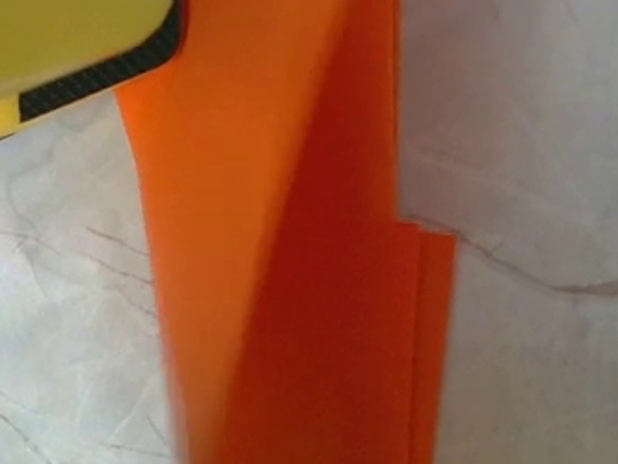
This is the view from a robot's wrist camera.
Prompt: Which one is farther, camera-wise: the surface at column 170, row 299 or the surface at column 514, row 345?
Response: the surface at column 170, row 299

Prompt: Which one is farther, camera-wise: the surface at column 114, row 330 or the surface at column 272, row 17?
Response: the surface at column 114, row 330

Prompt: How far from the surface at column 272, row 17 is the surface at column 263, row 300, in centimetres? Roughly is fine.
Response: 4 cm

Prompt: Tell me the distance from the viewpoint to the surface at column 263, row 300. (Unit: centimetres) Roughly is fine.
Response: 10 cm

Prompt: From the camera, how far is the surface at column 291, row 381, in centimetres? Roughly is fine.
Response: 10 cm

